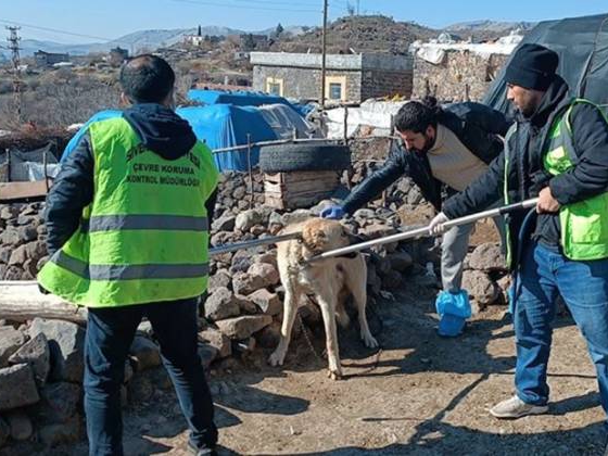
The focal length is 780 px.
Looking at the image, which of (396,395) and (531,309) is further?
(396,395)

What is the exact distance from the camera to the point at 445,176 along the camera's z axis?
5.42 meters

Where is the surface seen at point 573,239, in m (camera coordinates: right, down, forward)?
(1.25, 0.05, 3.59)

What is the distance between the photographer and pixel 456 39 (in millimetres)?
42147

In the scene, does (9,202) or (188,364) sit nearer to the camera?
(188,364)

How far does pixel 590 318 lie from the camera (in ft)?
11.9

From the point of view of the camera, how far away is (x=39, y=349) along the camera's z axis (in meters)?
4.30

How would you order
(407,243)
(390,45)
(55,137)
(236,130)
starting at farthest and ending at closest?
(390,45), (55,137), (236,130), (407,243)

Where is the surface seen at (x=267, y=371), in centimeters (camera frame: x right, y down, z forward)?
(-25, 98, 529)

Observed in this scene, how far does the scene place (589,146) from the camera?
11.4 ft

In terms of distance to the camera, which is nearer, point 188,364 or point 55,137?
point 188,364

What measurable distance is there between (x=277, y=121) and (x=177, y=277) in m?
19.2

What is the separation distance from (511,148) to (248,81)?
56.2m

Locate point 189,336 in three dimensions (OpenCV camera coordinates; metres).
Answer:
(-0.53, 0.50, 3.61)

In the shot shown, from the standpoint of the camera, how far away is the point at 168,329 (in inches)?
140

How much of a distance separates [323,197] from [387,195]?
6.91 ft

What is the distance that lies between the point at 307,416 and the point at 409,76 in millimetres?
32406

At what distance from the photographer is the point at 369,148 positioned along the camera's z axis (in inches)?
672

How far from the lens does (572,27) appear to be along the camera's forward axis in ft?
49.3

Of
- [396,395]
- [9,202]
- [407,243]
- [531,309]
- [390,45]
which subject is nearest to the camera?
[531,309]

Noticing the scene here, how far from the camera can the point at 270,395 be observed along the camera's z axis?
490 cm

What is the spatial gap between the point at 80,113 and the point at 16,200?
25.4m

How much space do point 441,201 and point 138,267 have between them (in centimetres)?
291
